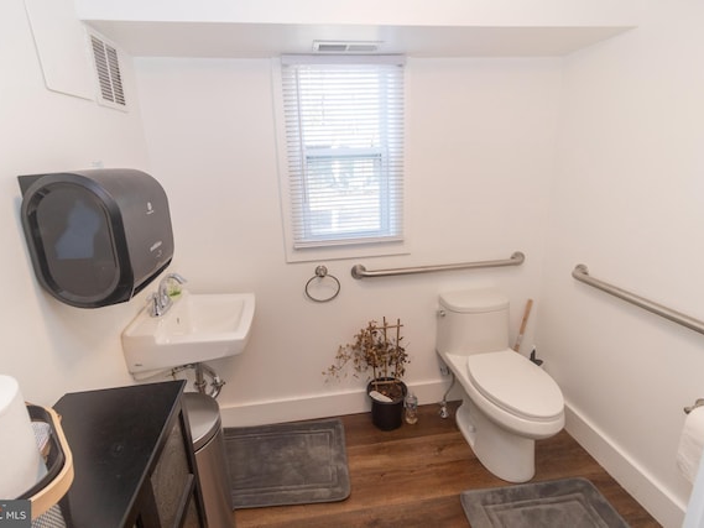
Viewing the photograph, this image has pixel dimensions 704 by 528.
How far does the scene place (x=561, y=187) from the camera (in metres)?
1.98

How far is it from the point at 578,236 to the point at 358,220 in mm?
1116

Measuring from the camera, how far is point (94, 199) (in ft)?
2.84

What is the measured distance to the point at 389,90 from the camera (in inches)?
70.4

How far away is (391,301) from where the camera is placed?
2076 millimetres

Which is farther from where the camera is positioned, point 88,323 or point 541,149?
point 541,149

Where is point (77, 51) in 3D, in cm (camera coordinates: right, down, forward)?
(-89, -69, 116)

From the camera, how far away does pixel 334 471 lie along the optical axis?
180 centimetres

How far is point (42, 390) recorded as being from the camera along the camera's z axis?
912 mm

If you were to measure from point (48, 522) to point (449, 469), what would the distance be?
1.70 meters

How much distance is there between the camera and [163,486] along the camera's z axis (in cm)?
84

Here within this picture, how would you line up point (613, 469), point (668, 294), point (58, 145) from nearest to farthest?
point (58, 145), point (668, 294), point (613, 469)

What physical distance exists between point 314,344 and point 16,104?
1.58 m

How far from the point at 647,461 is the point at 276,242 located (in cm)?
192

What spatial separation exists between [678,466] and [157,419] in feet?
5.84

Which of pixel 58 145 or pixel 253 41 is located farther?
pixel 253 41

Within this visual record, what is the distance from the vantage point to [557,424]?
1.54 meters

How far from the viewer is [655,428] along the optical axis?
5.11 ft

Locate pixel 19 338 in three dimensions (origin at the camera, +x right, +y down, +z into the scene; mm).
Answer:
(-793, 177, 850)

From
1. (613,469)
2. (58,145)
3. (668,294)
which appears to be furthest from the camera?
(613,469)

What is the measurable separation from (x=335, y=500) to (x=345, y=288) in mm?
995

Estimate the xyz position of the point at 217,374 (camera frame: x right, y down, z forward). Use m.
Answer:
(-0.73, 0.59, 1.96)

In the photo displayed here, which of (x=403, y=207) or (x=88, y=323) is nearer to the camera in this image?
(x=88, y=323)
